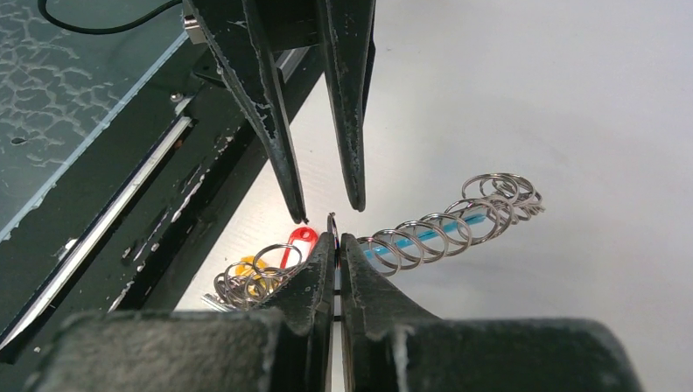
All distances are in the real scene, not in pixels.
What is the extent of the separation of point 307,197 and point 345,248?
18.8cm

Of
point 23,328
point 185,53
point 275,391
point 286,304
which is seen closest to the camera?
point 275,391

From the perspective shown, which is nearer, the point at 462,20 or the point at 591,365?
the point at 591,365

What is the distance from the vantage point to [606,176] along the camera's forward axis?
0.30 m

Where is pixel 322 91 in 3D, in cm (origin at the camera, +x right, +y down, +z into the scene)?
(-2.3, -10.1, 36.4)

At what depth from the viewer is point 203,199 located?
0.32 metres

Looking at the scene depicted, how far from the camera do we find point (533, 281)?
10.53 inches

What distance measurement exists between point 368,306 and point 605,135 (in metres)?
0.34

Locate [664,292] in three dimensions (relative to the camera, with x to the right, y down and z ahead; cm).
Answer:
(22.0, 6.7, 25.9)

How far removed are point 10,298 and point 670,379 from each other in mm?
457

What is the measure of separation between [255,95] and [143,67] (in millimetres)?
340

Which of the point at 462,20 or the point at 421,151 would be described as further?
the point at 462,20

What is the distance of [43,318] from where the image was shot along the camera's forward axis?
26.8cm

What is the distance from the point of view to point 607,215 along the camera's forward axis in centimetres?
28.9

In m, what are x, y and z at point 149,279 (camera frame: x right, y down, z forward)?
(-0.153, 0.065, 0.287)

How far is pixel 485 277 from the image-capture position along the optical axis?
0.887 feet

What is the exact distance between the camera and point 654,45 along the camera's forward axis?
1.220ft

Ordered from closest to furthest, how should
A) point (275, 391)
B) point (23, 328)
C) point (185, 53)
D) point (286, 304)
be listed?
point (275, 391) < point (286, 304) < point (23, 328) < point (185, 53)

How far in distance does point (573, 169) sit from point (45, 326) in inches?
16.62

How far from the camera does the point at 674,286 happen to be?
0.26 metres

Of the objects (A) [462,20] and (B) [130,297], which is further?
(A) [462,20]

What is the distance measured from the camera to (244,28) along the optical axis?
0.11 m

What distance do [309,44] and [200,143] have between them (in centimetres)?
20.8
